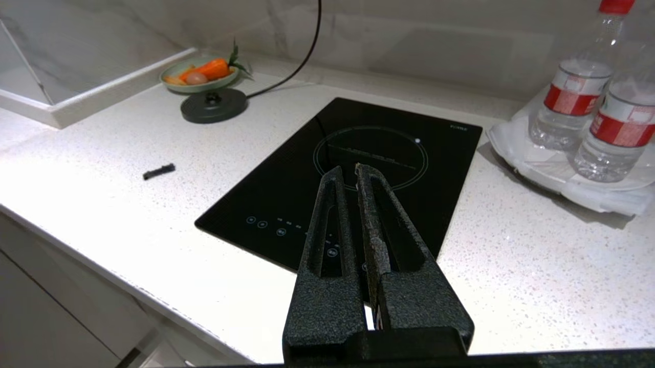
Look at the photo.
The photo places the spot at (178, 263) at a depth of 41.4 centimetres.
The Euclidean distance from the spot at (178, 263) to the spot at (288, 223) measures 14.8 centimetres.
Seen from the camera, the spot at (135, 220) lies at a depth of 47.6 centimetres.
